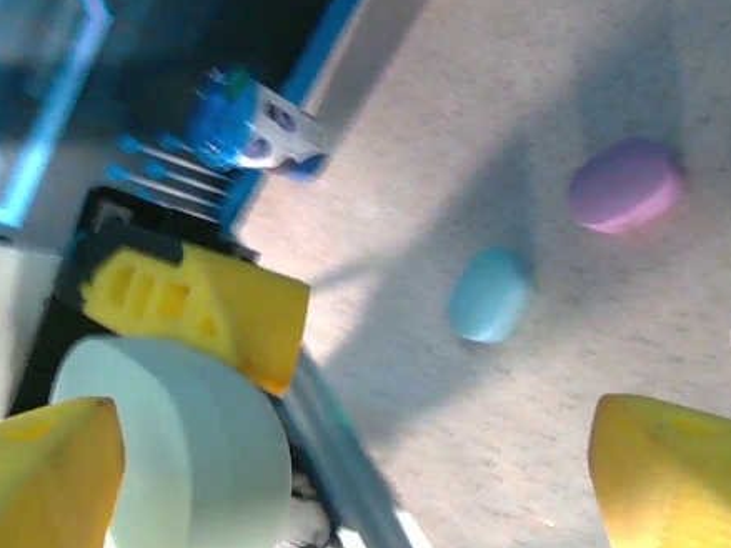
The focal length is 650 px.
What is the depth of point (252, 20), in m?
0.701
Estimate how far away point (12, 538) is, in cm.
6.5
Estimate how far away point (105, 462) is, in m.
0.088
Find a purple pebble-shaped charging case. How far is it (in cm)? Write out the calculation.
Location: (630, 184)
Edges: (572, 213), (676, 160)
Size in the image = √((676 - 572)² + (213 - 160)²) = 117 px
True size ≈ 5.9 cm
Distance = focal length · true size / size in the image = 650 · 5.9 / 117 = 32.8 cm
